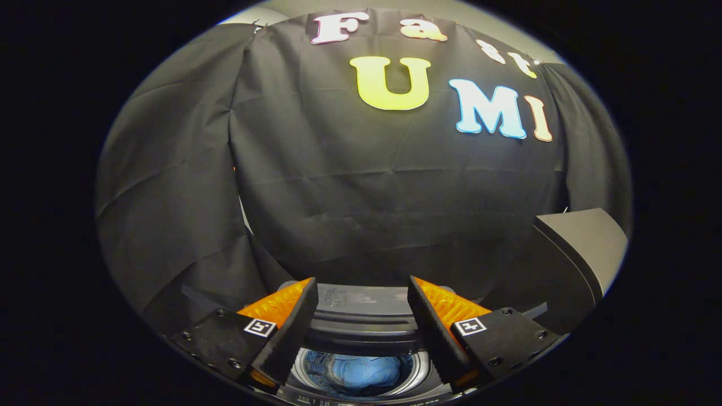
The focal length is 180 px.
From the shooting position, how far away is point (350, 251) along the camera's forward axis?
78.5cm

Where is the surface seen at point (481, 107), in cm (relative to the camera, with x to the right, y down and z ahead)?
(50.3, -51.3, 56.4)

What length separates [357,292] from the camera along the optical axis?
13.47 inches

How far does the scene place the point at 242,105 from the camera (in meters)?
0.479

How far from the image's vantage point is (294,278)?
0.788 metres

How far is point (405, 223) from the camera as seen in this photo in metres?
0.771

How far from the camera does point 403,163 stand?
2.279ft

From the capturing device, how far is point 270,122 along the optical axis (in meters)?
0.549

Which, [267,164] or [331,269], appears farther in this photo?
[331,269]

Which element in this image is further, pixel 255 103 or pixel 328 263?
pixel 328 263

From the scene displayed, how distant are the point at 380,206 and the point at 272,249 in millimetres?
513

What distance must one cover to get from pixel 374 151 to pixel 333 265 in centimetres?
59.1

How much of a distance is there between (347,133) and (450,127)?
42.3 cm

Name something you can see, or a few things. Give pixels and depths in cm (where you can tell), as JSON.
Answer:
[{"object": "dark folded lid", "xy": [361, 316]}, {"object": "blue garment", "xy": [364, 373]}, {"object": "black cloth wall", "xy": [361, 197], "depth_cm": 73.2}]

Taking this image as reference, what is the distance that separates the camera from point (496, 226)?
754mm

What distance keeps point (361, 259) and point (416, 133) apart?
2.152ft

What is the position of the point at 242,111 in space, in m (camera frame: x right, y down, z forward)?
(-0.477, -0.436, 0.490)

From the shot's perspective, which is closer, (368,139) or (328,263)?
(368,139)
